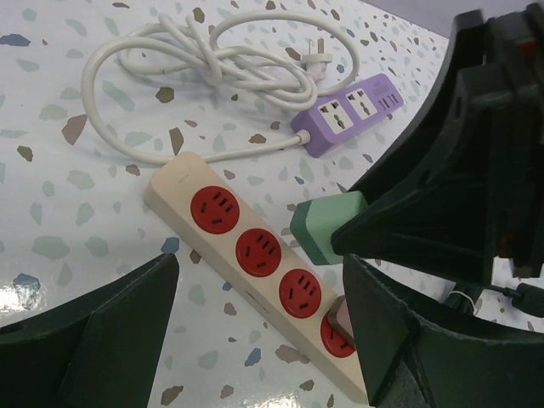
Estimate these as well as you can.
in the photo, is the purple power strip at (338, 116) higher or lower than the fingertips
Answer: The purple power strip at (338, 116) is higher in the photo.
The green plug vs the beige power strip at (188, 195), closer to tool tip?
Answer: It's the green plug that's closer.
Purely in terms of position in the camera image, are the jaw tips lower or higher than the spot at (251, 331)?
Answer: The jaw tips are higher in the camera image.
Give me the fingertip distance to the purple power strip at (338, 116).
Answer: Approximately 9.3 in.
